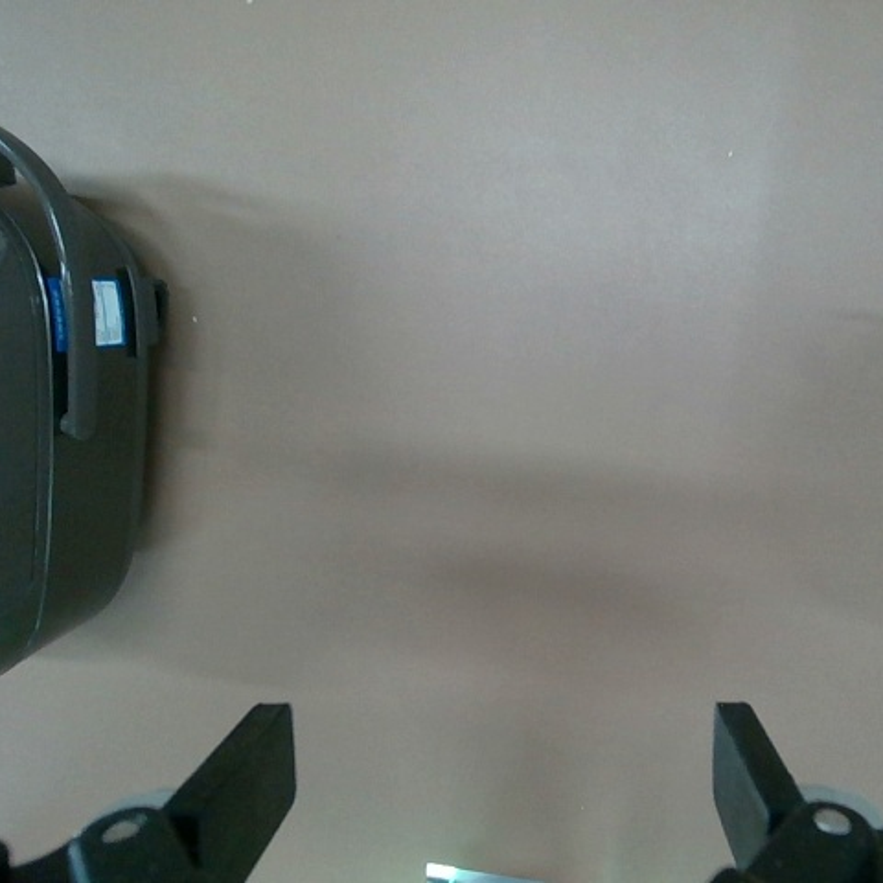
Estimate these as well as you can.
Operator: Is the lid located at <2, 350> within a radius of 20 cm around the gripper fingertips?
Robot: nope
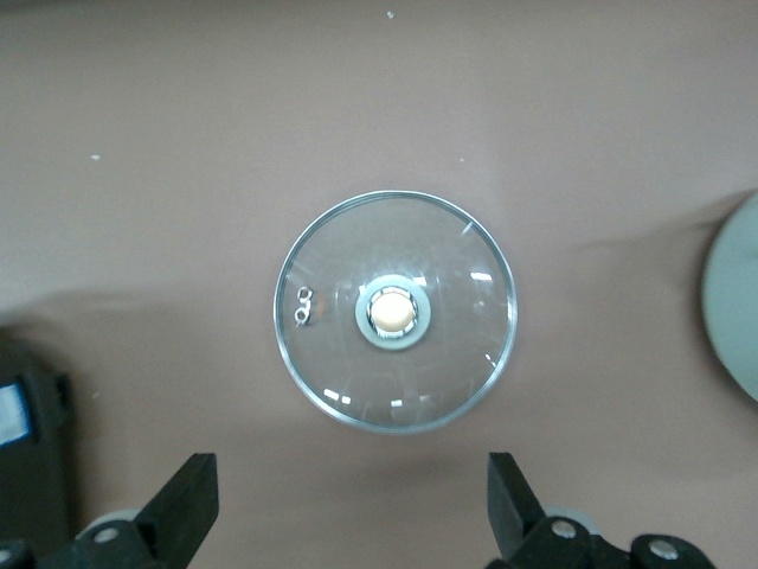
Operator: Is the lid located at <396, 296> within a radius of 60 cm around the gripper fingertips?
Robot: yep
